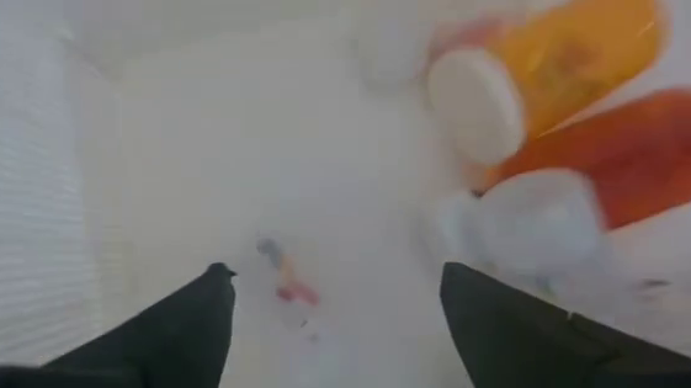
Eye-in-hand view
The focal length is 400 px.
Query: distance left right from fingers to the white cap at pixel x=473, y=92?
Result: Roughly 57 mm right for the white cap at pixel x=473, y=92.
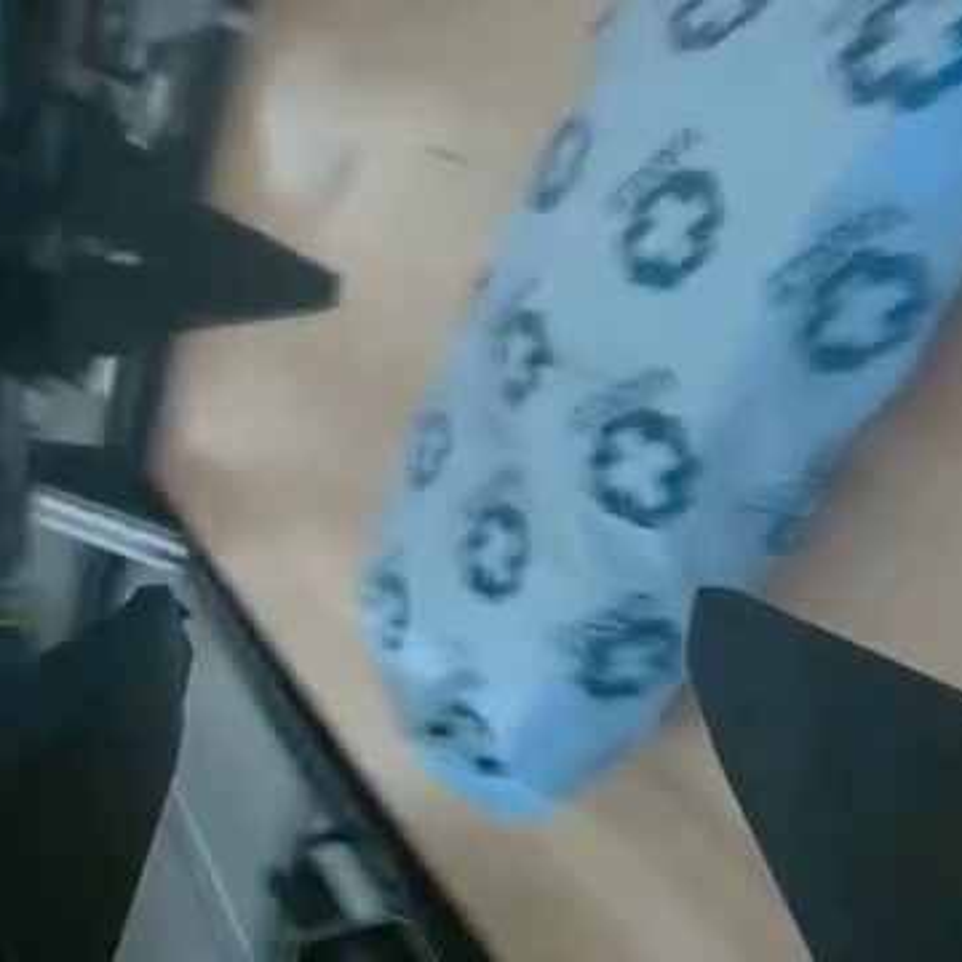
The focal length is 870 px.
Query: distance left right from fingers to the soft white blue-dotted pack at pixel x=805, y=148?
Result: Roughly 60 mm right for the soft white blue-dotted pack at pixel x=805, y=148.
